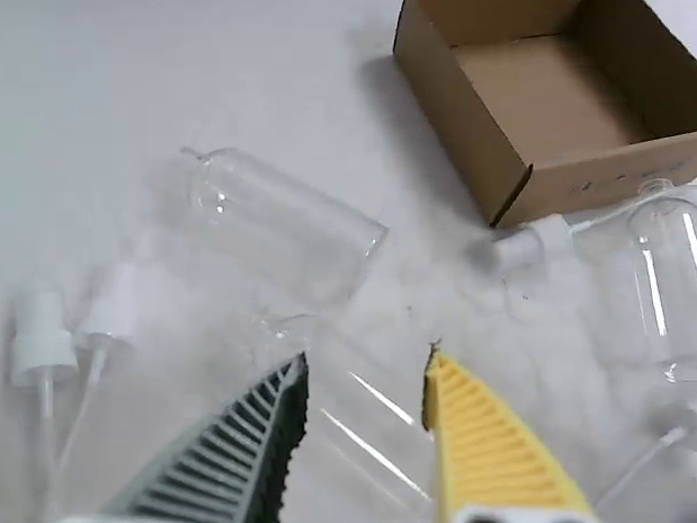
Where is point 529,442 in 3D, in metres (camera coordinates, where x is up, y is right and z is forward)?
(-0.033, 0.034, 0.096)

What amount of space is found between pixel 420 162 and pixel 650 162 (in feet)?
0.40

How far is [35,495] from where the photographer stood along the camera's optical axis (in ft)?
0.63

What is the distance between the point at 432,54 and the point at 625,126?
0.15 m

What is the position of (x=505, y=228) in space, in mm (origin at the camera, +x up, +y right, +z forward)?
(18, 87, 286)

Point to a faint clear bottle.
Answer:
(363,426)

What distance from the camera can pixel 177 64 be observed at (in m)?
0.31

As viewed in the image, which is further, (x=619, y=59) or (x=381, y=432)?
(x=619, y=59)

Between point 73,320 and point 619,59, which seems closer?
point 73,320

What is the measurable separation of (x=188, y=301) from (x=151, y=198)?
0.195ft

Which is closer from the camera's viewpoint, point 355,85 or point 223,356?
point 223,356

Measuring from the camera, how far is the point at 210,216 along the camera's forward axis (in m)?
0.25

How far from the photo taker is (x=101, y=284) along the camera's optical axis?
0.23 meters

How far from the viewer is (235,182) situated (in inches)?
10.47

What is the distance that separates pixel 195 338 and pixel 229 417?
13.4 centimetres

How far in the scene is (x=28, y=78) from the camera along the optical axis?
28.3 cm

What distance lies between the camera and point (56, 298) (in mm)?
221

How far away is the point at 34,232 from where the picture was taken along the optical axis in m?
0.24
